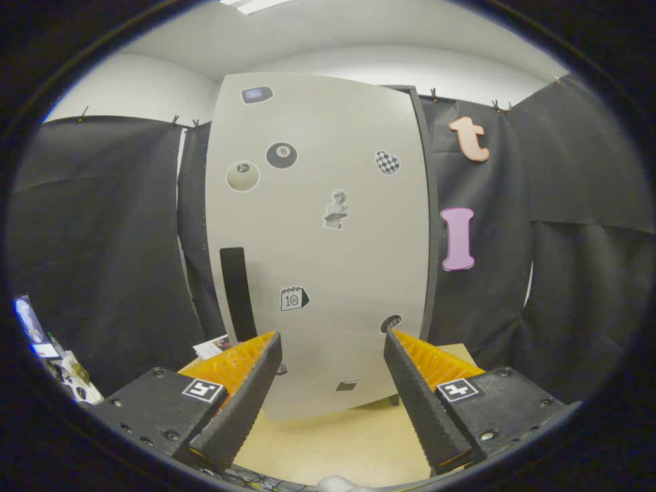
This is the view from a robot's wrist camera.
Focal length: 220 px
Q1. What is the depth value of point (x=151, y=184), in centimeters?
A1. 85.6cm.

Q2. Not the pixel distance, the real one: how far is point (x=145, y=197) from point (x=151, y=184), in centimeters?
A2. 9.3cm.

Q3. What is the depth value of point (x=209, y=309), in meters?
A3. 1.051m.

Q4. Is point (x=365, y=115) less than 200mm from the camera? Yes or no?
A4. No.

